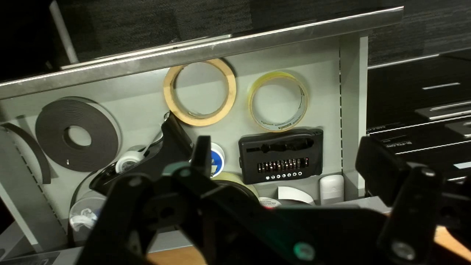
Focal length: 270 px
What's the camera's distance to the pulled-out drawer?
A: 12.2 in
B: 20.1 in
A: 12.2 in
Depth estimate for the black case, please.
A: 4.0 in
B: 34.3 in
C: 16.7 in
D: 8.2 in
C: 16.7 in
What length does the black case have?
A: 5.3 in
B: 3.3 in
A: 5.3 in
